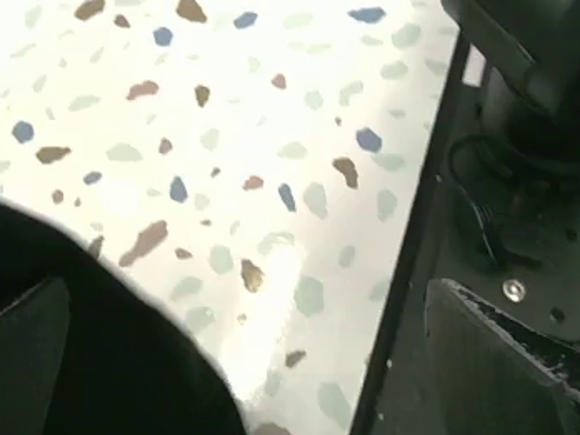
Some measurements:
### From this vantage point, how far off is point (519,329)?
roughly 112 mm

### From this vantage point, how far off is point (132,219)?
roughly 337 mm

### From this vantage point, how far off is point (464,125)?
roughly 342 mm

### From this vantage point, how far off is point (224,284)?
roughly 317 mm

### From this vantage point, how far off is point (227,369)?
roughly 298 mm

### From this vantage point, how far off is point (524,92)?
roughly 220 mm

